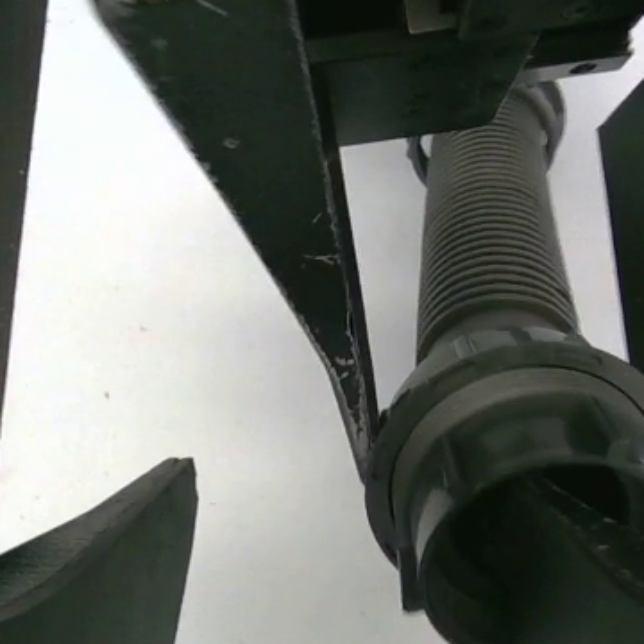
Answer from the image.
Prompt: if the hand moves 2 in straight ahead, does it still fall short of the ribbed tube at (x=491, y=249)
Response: yes

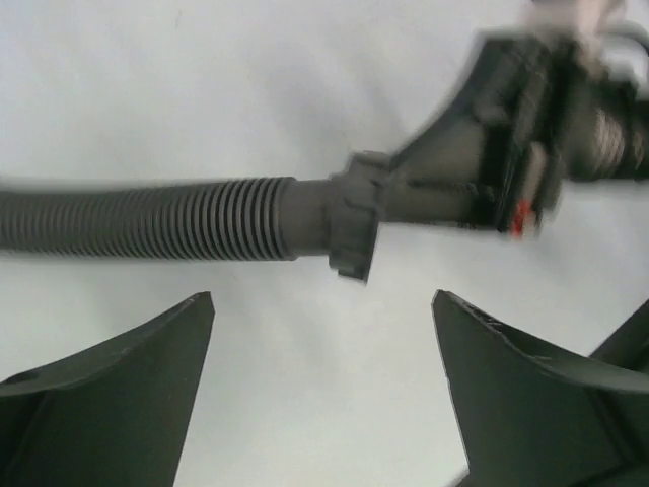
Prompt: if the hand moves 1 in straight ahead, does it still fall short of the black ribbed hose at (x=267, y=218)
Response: yes

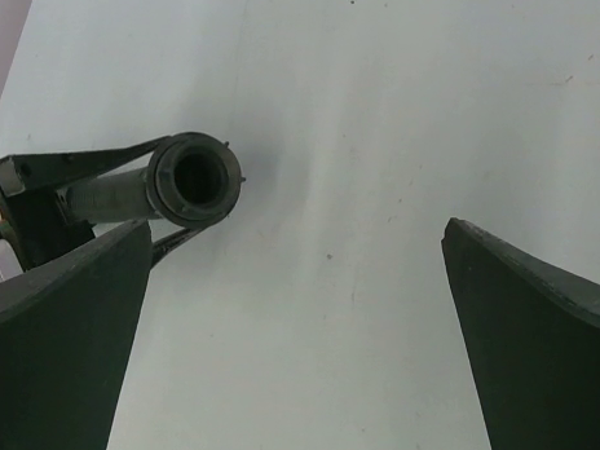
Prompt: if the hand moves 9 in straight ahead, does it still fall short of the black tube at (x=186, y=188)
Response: no

